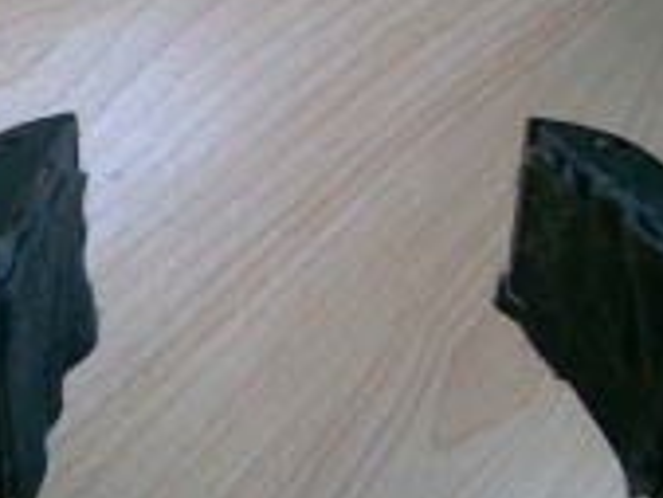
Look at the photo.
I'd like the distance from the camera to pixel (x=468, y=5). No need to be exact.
27 cm
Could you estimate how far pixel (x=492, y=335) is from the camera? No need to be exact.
23 cm
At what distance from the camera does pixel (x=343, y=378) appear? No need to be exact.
20 cm
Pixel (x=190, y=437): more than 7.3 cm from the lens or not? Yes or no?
yes
